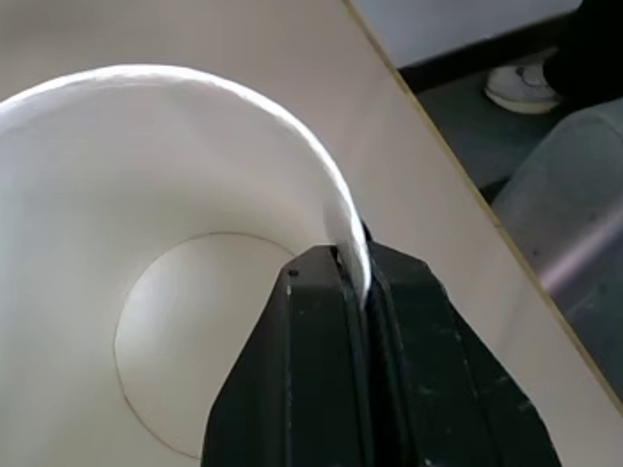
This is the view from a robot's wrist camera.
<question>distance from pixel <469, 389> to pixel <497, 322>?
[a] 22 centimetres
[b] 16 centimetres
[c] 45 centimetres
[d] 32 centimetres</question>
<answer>a</answer>
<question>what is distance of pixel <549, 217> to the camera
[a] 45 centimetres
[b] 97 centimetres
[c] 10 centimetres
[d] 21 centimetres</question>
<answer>a</answer>
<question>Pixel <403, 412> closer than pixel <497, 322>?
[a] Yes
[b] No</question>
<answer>a</answer>
